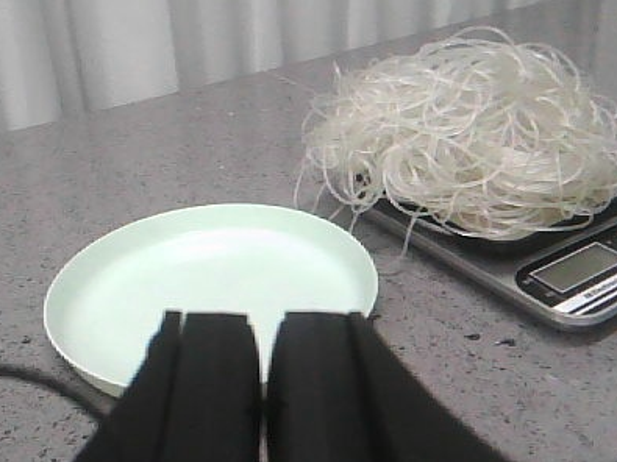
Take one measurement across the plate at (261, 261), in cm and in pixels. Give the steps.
True span ≈ 18.4 cm
Opposite edges: (43, 315), (375, 272)
Apparent span = √((375 − 43)² + (315 − 272)²) = 335 px
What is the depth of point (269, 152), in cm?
64.7
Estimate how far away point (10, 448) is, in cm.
35.8
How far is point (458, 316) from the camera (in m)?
0.420
